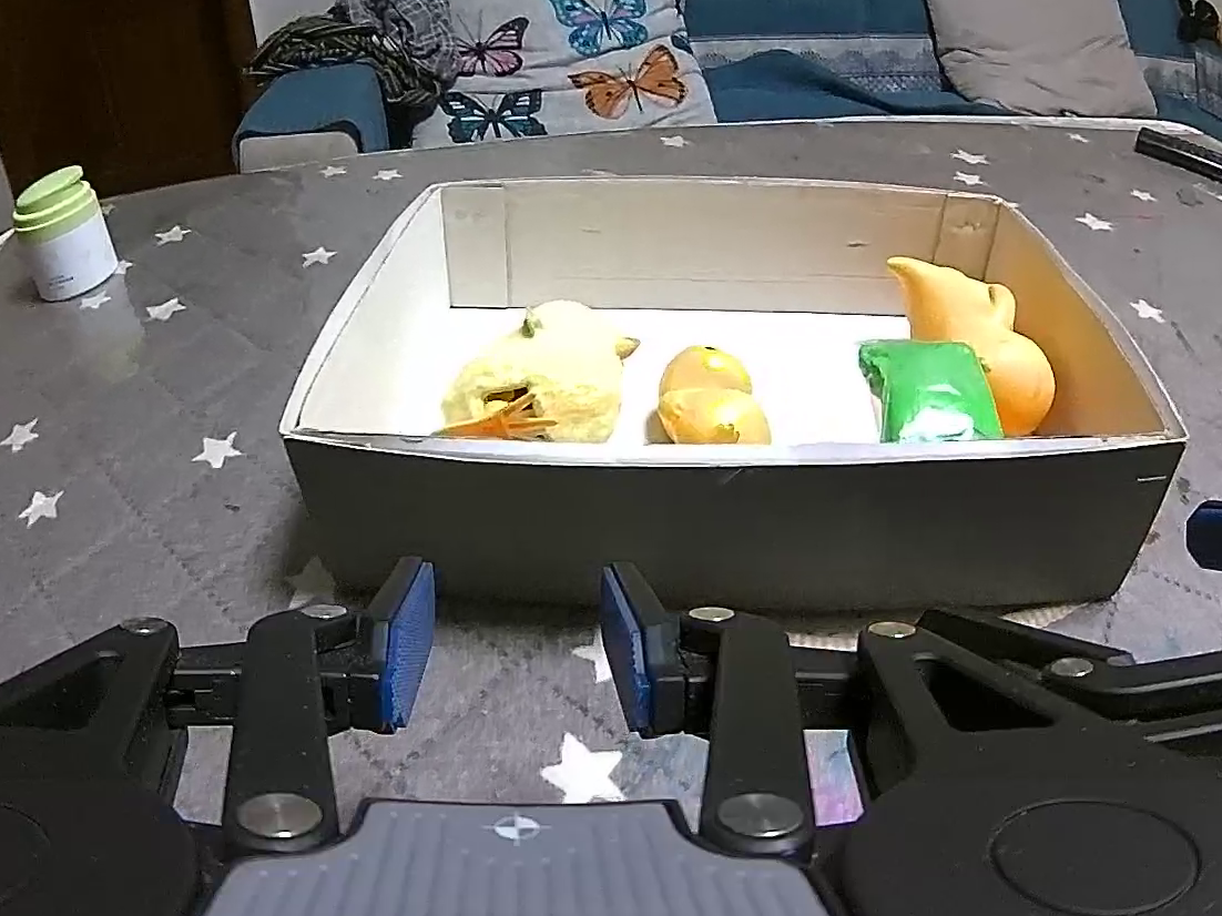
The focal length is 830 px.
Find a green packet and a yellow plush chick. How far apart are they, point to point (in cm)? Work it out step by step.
Green packet: at (932, 388), depth ~ 25.0 cm
Yellow plush chick: at (543, 377), depth ~ 28.1 cm
Offset in the image plane ~ 12.9 cm
Depth offset = 28.1 - 25.0 = 3.1 cm
Total distance = sqrt(offset in the image plane**2 + depth offset**2) = sqrt(12.9**2 + 3.1**2) = 13.3 cm
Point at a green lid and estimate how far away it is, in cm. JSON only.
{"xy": [57, 195], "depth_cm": 46.6}
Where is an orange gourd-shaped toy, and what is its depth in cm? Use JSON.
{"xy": [987, 327], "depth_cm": 28.6}
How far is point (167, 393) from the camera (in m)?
0.387
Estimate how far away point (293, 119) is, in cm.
126.1
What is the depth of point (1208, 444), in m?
0.278
